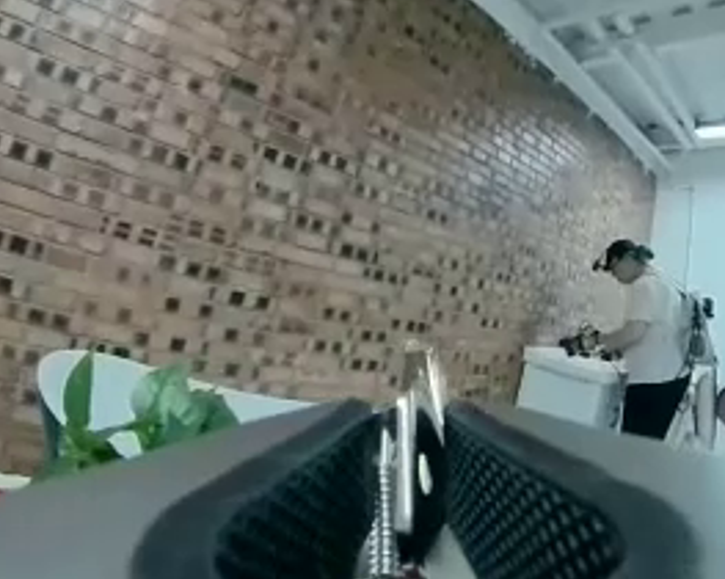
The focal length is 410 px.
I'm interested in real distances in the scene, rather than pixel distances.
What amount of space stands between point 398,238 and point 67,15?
5.875ft

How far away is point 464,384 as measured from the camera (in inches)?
107.21

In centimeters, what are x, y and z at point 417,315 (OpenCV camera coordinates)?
(30.8, 15.3, 237.5)

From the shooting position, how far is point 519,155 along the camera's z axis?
2686 millimetres

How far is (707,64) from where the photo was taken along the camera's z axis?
8.862 ft

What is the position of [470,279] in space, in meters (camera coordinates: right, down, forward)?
(0.670, -0.048, 2.576)

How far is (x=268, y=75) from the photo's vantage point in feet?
5.349

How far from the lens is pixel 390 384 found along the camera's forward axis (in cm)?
236.2

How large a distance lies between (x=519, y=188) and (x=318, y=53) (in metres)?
1.721

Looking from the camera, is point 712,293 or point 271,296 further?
point 712,293

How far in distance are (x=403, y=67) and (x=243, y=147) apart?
1.000 m

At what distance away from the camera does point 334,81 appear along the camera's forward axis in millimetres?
1803

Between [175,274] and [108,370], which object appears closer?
[108,370]

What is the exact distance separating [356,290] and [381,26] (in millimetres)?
1390

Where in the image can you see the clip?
(417, 511)

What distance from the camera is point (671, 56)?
9.176 feet

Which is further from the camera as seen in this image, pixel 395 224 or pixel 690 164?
pixel 690 164

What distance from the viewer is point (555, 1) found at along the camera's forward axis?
102.08 inches
